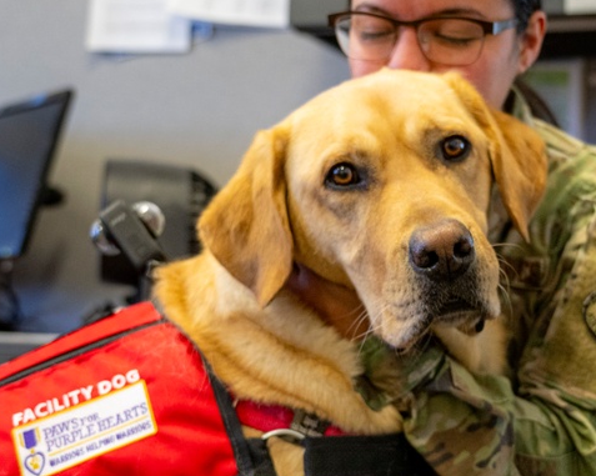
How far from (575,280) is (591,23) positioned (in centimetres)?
102

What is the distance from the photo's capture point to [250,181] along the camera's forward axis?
109 centimetres

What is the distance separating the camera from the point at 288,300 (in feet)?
3.65

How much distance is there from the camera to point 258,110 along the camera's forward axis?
97.4 inches

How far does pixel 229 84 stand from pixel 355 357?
1504 mm

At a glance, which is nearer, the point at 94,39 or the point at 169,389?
the point at 169,389

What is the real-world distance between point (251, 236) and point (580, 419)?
0.37m

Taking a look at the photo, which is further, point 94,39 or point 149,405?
point 94,39

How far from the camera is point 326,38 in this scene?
2.26 meters

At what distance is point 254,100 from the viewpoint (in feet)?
8.13

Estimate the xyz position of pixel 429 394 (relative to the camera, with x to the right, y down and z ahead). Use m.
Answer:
(0.12, 0.14, 1.00)

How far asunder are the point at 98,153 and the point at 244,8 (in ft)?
1.54

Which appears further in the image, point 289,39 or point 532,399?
point 289,39

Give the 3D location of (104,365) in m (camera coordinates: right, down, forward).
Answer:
(-0.19, 0.12, 1.09)

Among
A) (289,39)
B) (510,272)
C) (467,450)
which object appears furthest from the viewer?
(289,39)

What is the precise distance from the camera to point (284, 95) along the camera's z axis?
245 centimetres

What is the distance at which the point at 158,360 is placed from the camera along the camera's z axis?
42.5 inches

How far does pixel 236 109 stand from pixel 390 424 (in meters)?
1.51

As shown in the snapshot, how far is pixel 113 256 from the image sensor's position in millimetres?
2120

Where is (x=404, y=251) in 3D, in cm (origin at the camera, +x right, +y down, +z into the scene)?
(9, 1, 97)

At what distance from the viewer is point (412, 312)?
3.17 feet

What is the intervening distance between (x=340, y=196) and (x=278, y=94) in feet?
4.63

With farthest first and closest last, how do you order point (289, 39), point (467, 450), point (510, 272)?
1. point (289, 39)
2. point (510, 272)
3. point (467, 450)
